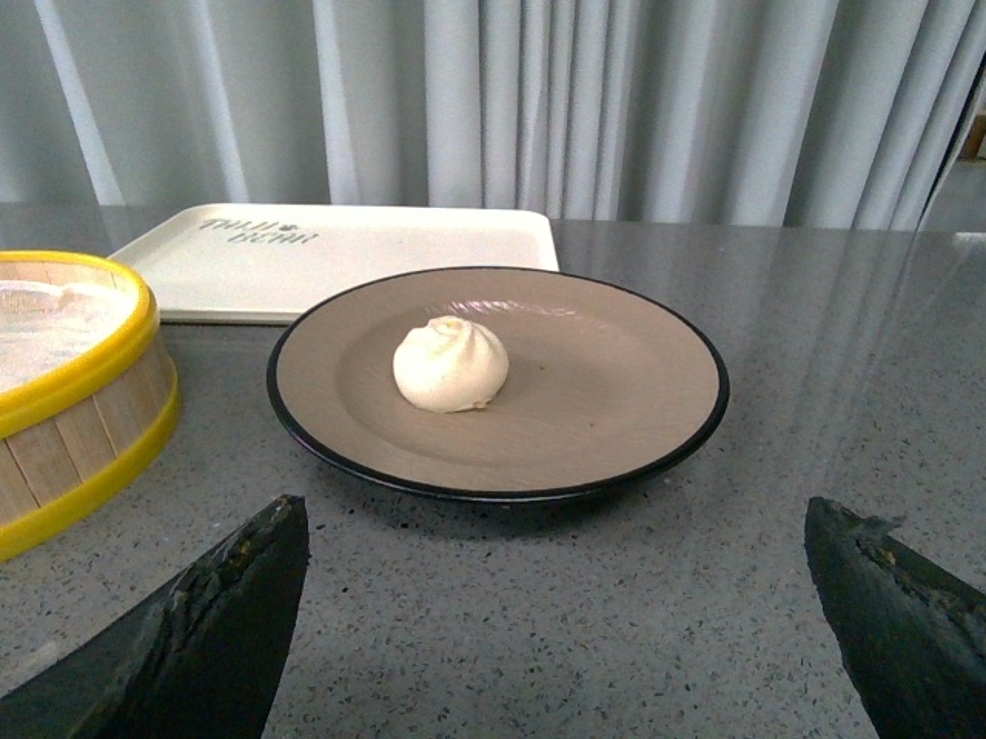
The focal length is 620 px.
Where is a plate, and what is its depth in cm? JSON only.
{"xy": [647, 387], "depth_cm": 31.4}
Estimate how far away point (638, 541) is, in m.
0.27
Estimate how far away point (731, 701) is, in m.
0.20
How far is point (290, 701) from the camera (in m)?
0.20
